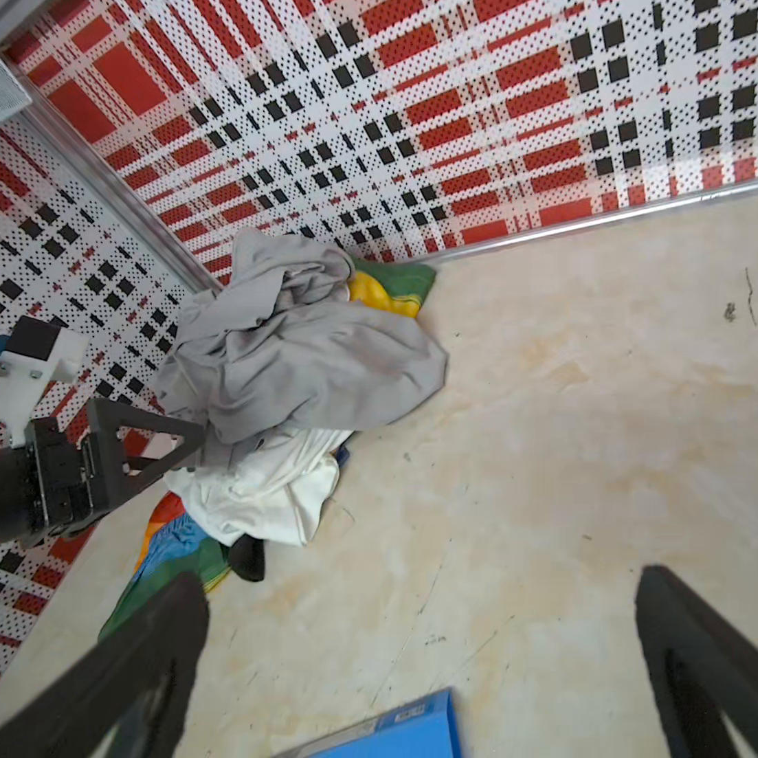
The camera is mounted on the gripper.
Query: If you stood opposite the camera facing the lens, which side is the cloth @ (260, 498) on, right or left?
Result: Right.
Query: The cloth @ (260, 498) lands on which side, right or left, if the image is flipped side-to-side?
Result: Right.
